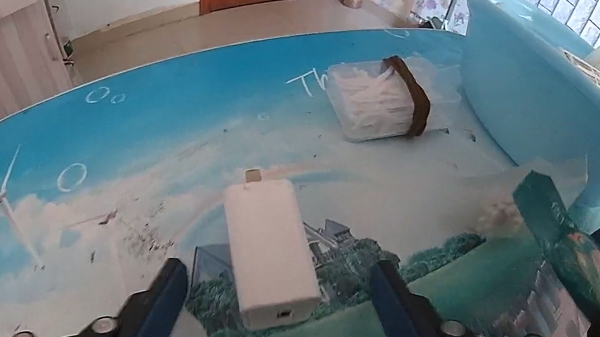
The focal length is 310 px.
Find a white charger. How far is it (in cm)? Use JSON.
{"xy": [270, 253], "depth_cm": 9.4}
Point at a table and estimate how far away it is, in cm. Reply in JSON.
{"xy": [73, 167], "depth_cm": 15.4}
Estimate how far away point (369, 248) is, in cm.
13.3
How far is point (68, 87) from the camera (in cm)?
82.1
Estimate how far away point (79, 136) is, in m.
0.170
